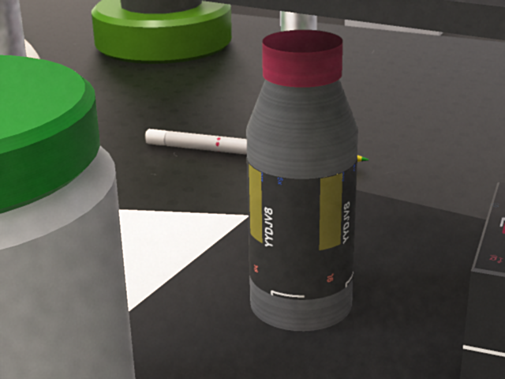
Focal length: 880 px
- Which one's further back, pixel column 106, row 157 or the bottle near column 301, row 184?
- The bottle near column 301, row 184.
- Compute the depth of pixel column 96, row 185 in camera coordinates.
- About 0.189 m.
- Pixel column 370, row 274 — depth?
- About 0.397 m.
